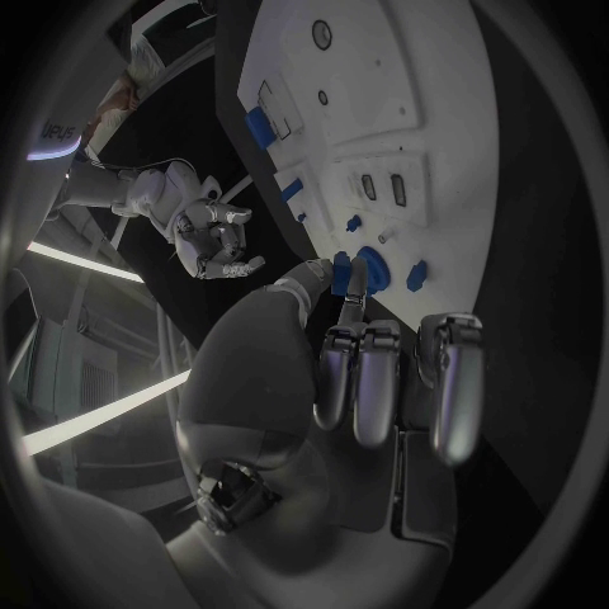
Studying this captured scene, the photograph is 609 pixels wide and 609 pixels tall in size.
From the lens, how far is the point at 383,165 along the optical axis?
0.394ft

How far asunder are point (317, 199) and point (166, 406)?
285.0 centimetres

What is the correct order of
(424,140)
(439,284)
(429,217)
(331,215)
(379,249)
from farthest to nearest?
(331,215), (379,249), (439,284), (429,217), (424,140)

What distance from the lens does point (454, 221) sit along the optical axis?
3.89 inches

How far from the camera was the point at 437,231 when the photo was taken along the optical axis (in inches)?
4.70

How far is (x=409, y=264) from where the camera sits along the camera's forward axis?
177mm

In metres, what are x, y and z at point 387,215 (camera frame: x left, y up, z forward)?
(-0.079, 0.074, 0.153)

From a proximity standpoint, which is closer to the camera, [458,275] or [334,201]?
[458,275]

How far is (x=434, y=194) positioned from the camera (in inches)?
4.04

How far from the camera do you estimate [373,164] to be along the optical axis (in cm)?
12.8

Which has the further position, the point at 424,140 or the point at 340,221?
the point at 340,221

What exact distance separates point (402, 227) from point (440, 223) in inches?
1.81

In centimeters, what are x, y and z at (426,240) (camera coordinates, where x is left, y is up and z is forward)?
(-11.1, 5.0, 13.6)

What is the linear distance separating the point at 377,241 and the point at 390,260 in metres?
0.026

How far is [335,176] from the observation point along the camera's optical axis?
0.184m

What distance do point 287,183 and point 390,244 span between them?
0.748 feet

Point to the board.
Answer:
[419, 114]

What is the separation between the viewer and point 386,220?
0.171 meters
